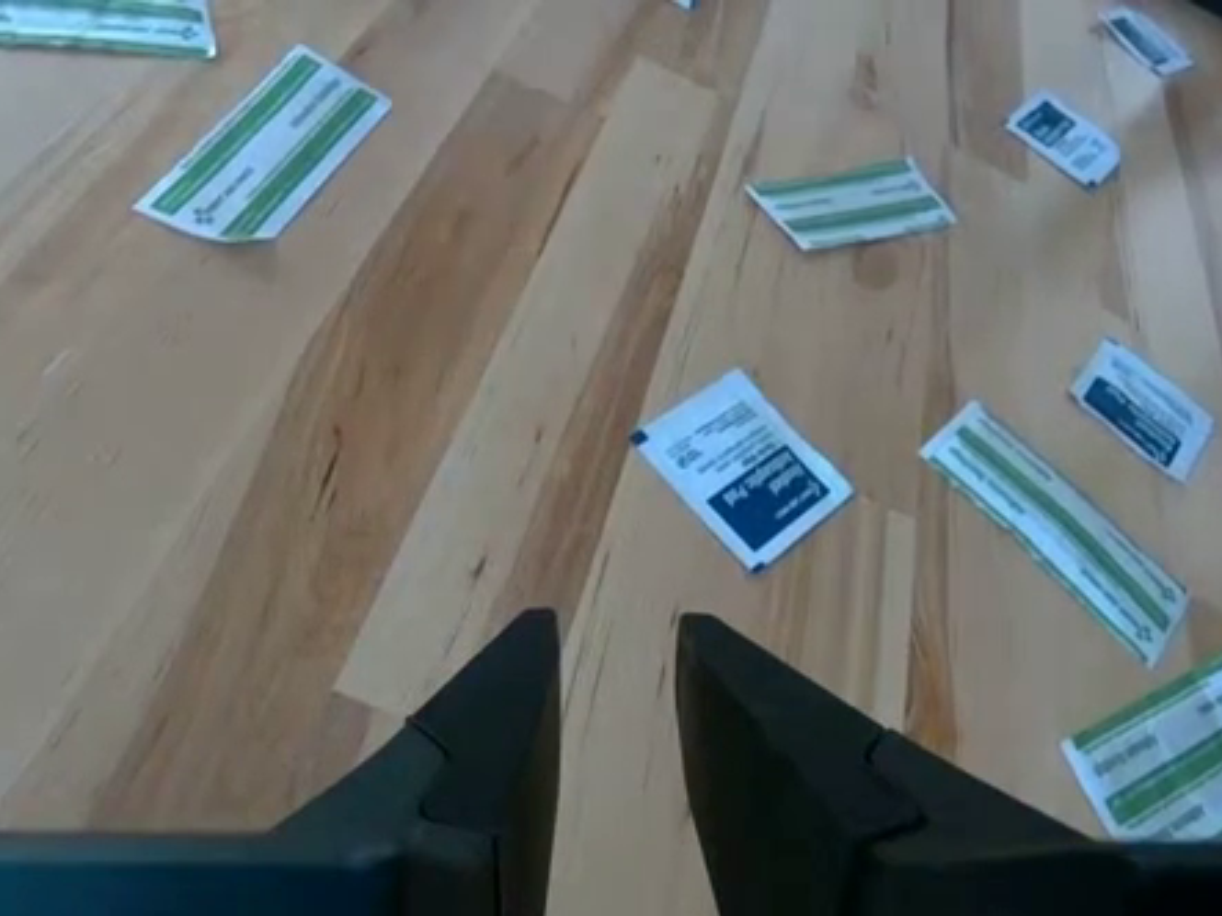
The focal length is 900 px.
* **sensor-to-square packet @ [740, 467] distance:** 251 millimetres
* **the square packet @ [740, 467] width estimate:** 51 millimetres
